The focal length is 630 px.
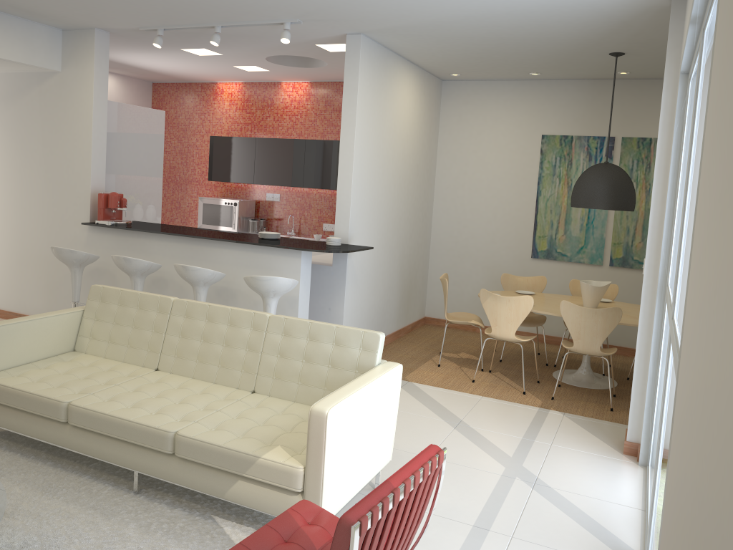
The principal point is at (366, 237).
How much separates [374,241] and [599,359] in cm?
292

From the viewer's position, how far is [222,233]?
638 centimetres

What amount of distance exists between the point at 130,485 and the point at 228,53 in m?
5.15

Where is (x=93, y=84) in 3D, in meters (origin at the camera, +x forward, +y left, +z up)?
(6.49, 2.79, 1.57)

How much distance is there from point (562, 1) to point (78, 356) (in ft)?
14.1

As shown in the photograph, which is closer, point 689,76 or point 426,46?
point 689,76

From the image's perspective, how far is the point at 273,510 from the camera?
3090 millimetres

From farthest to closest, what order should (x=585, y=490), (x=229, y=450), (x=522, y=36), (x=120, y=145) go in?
1. (x=120, y=145)
2. (x=522, y=36)
3. (x=585, y=490)
4. (x=229, y=450)

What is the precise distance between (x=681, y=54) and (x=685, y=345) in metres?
3.82

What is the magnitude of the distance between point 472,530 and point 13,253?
19.8ft

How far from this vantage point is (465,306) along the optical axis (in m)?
8.19

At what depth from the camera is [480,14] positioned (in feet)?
16.5

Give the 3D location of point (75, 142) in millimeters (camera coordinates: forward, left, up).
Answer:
(6630, 3044, 998)

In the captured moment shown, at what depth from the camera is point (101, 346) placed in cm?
453

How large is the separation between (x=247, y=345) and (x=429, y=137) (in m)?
4.59

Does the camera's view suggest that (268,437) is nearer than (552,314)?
Yes

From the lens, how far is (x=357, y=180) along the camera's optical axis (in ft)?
20.1

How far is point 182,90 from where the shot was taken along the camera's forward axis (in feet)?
32.5

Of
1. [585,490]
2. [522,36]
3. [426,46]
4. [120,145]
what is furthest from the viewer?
[120,145]

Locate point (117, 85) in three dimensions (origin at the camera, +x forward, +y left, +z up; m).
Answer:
(9.51, 3.73, 2.28)

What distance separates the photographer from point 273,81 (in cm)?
922

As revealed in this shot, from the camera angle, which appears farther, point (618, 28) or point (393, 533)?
point (618, 28)

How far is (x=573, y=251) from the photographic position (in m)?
7.58
